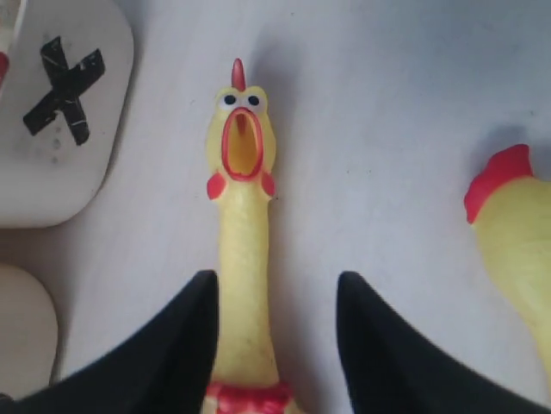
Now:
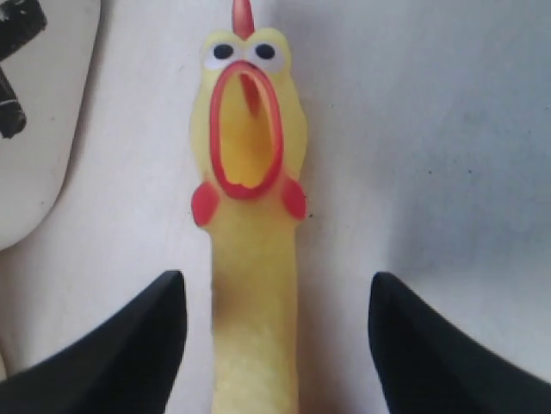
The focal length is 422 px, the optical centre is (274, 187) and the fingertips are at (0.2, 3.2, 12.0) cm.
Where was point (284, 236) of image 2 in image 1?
[262, 205]
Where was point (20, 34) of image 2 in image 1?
[90, 78]
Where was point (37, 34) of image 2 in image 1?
[99, 78]
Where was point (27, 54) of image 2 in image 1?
[92, 91]
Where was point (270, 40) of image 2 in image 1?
[256, 93]
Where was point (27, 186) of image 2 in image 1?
[85, 178]
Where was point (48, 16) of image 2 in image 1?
[106, 66]
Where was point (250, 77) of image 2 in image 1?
[245, 115]
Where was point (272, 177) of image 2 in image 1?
[256, 170]
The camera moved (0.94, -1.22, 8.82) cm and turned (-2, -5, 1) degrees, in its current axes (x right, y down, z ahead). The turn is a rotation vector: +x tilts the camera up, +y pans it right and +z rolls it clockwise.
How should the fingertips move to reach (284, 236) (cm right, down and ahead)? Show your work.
Same point in image 1: (262, 205)
Lens distortion: small
Without the rotation = (262, 205) rotated by (2, 5, -1) degrees = (299, 190)
Parallax in y = 190 - 236 = -46 px
Pixels from centre = 190 - 187 = 3 px
Depth = (focal length * move down - pixels from centre * move ahead) / parallax = (422 * (-1.22) - 3 * 8.82) / (-46) = (-514.84 - 26.46) / (-46) = -541.3 / (-46) = 11.8 cm
Right of the camera = (x - centre x) * depth / focal length = (284 - 274) * 11.8 / 422 = 0.3 cm
Down from the camera = (y - centre y) * depth / focal length = (236 - 187) * 11.8 / 422 = 1.4 cm
From the fingertips = (right, down, depth) - fingertips = (0.3, 1.4, 11.8) - (0.2, 3.2, 12.0) = (0.1, -1.8, -0.2) cm
Would the fingertips close on that exact spot? maybe
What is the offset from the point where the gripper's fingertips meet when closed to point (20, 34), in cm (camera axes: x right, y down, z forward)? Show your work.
Same point in image 1: (90, 78)
Lens distortion: small
Without the rotation = (90, 78) rotated by (2, 5, -1) degrees = (129, 69)
Parallax in x = 129 - 20 = 109 px
Pixels from centre = 129 - 274 = -145 px
Depth = (focal length * move right - pixels from centre * move ahead) / parallax = (422 * 0.94 - (-145) * 8.82) / 109 = (396.68 - (-1278.9)) / 109 = 1675.58 / 109 = 15.4 cm
Right of the camera = (x - centre x) * depth / focal length = (20 - 274) * 15.4 / 422 = -9.3 cm
Down from the camera = (y - centre y) * depth / focal length = (34 - 187) * 15.4 / 422 = -5.6 cm
From the fingertips = (right, down, depth) - fingertips = (-9.3, -5.6, 15.4) - (0.2, 3.2, 12.0) = (-9.5, -8.8, 3.4) cm
Would the fingertips close on that exact spot? no
